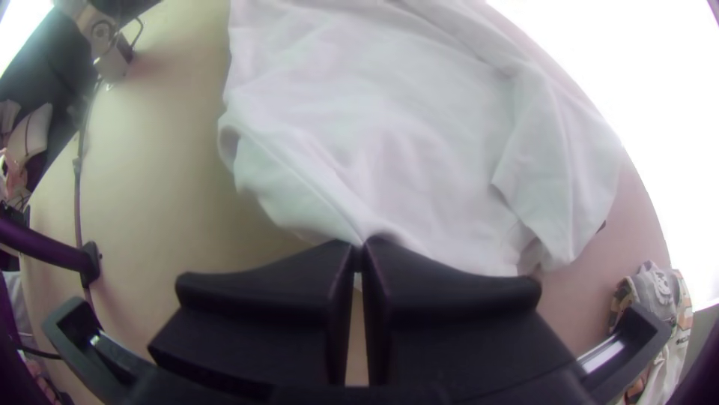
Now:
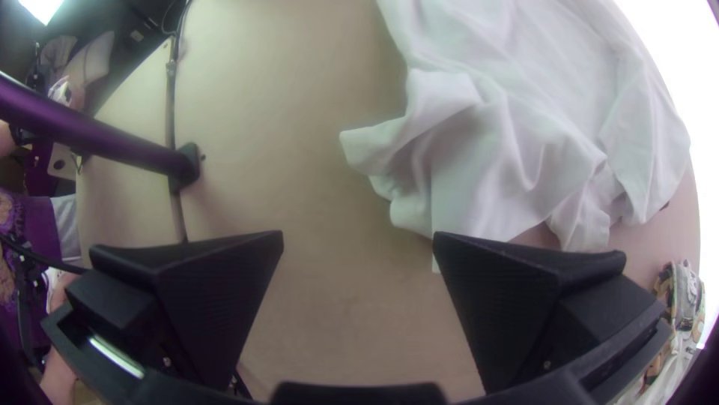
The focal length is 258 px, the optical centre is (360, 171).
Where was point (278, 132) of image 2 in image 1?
[149, 235]
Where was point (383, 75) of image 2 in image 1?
[228, 170]
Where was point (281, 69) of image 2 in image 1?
[150, 171]
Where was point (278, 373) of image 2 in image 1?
out of view
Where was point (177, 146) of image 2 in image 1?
[83, 243]
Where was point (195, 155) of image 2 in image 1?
[94, 254]
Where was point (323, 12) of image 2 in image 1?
[186, 107]
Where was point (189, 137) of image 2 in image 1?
[90, 236]
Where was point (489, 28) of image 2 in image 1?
[337, 96]
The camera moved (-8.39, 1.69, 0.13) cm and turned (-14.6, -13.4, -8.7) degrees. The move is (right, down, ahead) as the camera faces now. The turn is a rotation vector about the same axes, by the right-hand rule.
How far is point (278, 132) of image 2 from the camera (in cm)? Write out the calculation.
Same point in image 1: (149, 235)
Lens distortion: too large to triangulate
Estimated depth ≈ 23.0 cm
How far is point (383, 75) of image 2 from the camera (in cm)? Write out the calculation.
Same point in image 1: (228, 170)
Lens distortion: too large to triangulate
Estimated depth ≈ 22.6 cm
